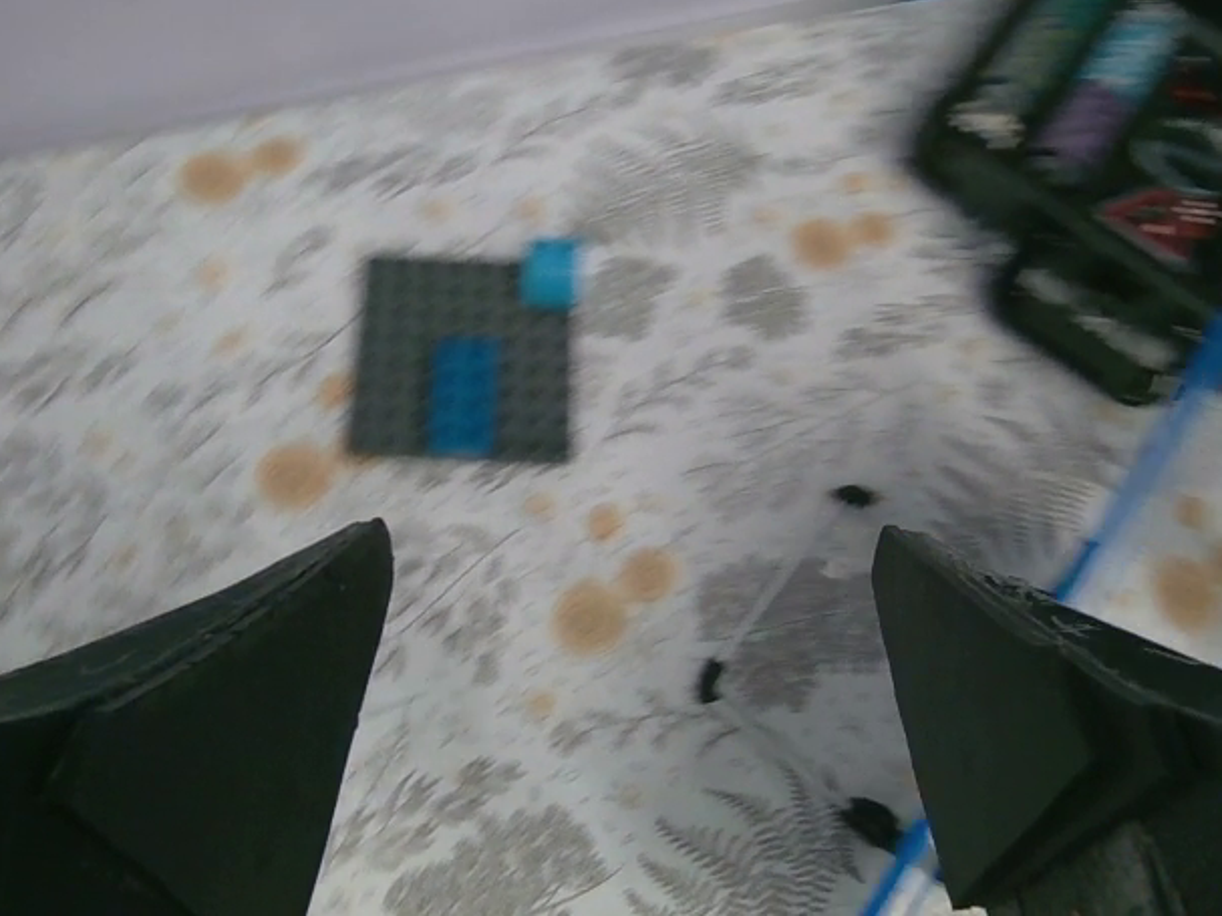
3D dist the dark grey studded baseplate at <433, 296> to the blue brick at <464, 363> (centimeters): 6
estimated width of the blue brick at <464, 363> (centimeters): 4
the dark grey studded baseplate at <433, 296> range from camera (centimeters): 52
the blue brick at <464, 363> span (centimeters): 7
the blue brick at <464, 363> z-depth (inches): 19
